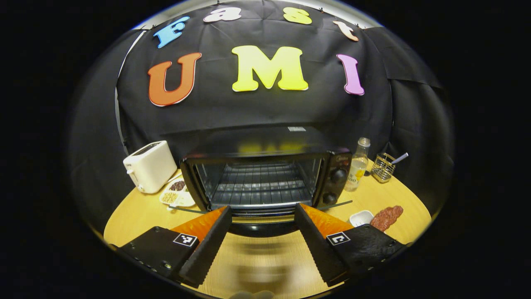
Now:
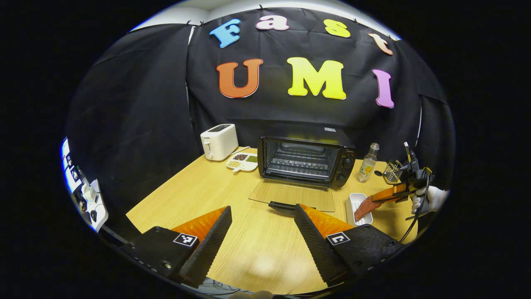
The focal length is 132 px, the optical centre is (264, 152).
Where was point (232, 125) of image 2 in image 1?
[162, 143]
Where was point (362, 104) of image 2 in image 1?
[329, 93]
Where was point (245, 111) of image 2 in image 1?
[181, 120]
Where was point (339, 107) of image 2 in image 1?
[301, 100]
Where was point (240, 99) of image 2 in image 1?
[173, 107]
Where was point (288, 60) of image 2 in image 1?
[233, 50]
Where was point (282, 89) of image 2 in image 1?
[225, 86]
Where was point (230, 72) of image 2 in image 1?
[162, 73]
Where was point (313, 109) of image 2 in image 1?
[268, 107]
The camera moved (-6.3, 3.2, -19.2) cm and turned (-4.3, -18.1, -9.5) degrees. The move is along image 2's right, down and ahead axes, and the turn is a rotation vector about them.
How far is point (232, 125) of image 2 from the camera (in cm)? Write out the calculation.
Match in image 1: (162, 143)
Lens distortion: too large to triangulate
Estimated depth ≈ 72.3 cm
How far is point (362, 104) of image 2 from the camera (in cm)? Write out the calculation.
Match in image 1: (329, 93)
Lens distortion: too large to triangulate
Estimated depth ≈ 56.9 cm
